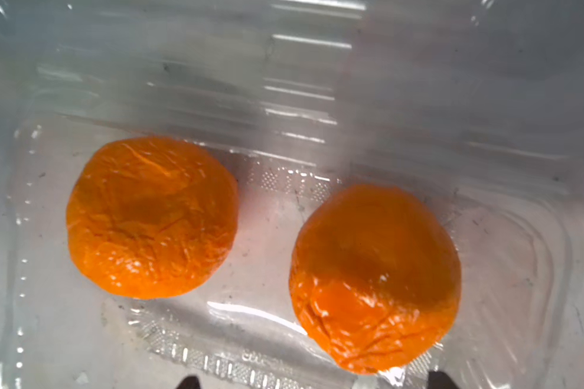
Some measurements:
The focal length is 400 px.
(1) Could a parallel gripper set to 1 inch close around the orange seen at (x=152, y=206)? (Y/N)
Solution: N
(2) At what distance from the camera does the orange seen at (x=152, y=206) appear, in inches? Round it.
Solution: about 5 inches
